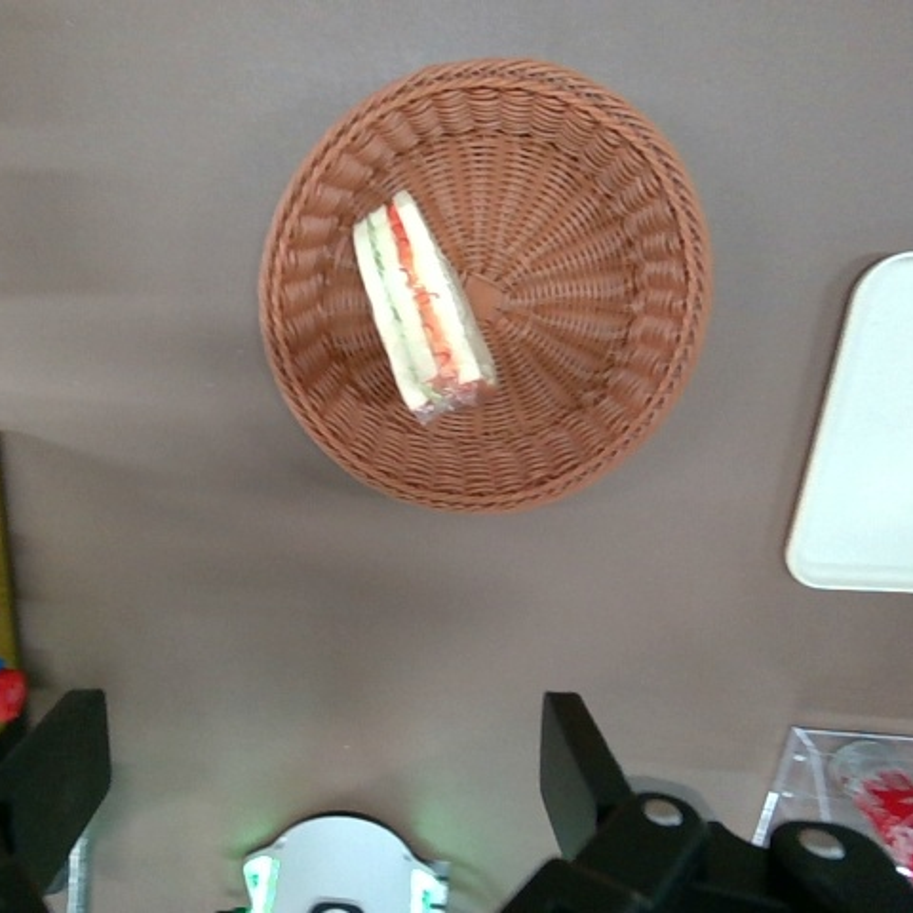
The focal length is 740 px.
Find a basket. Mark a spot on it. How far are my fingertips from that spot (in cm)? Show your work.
Where the fingertips would meet: pixel (331, 702), depth ~ 16.3 cm
Basket: pixel (592, 246), depth ~ 50.6 cm
Forward = object depth - fingertip depth = 50.6 - 16.3 = 34.3 cm
Right of the fingertips ~ 15.4 cm
Down from the fingertips ~ -20.4 cm
Distance = sqrt(forward**2 + right**2 + down**2) = sqrt(34.3**2 + 15.4**2 + (-20.4)**2) = 42.8 cm
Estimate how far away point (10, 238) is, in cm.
53.0
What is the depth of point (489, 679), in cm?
65.2
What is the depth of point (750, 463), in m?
0.572
